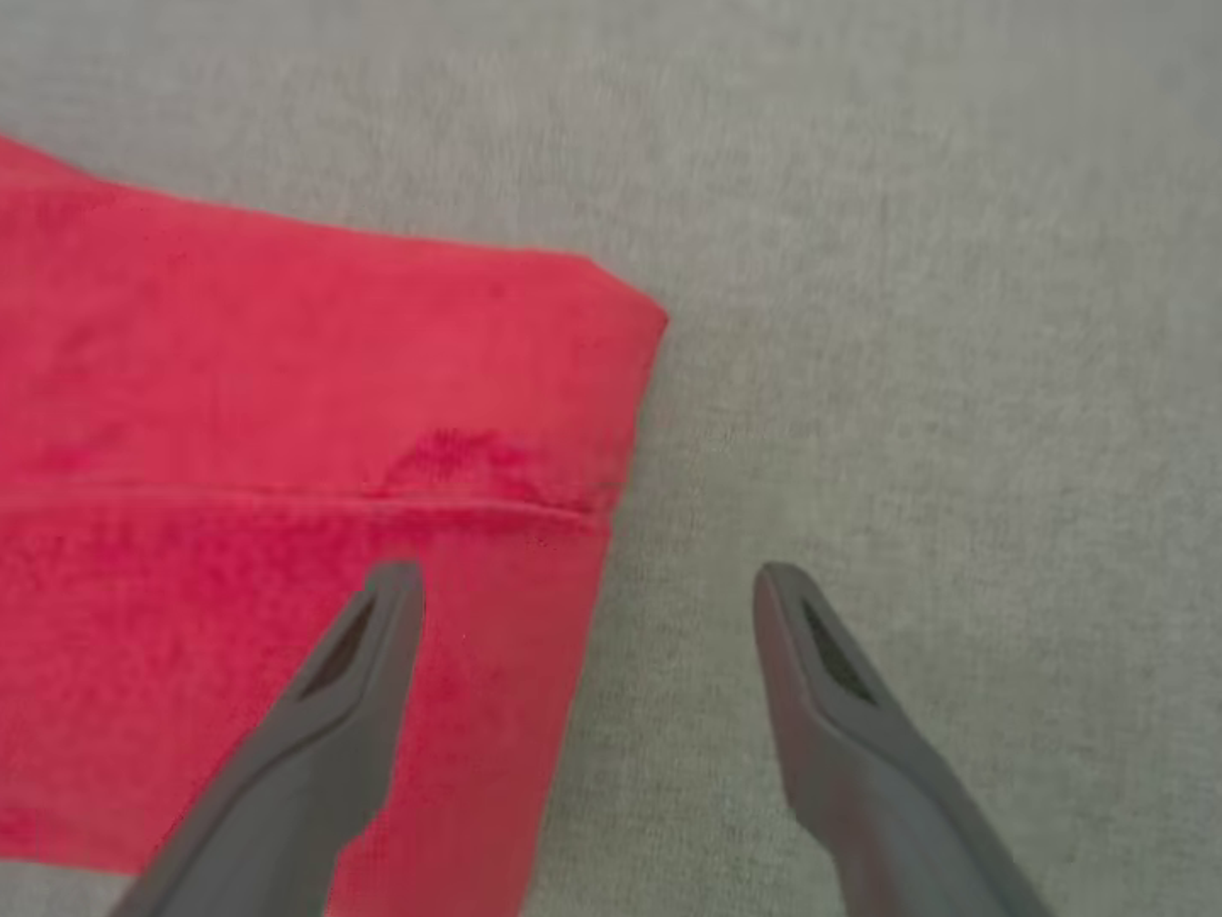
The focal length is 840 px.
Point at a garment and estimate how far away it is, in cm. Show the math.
Pixel: (24, 421)
Edge pixels: (35, 858), (143, 191)
Apparent size = √((143 − 35)² + (858 − 191)²) = 676 px
Real size ≈ 13.4 cm
Distance = focal length × real size ÷ apparent size = 840 × 13.4 ÷ 676 = 16.7 cm
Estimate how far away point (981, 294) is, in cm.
20.0
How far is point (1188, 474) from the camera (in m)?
0.187
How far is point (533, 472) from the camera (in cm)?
14.9
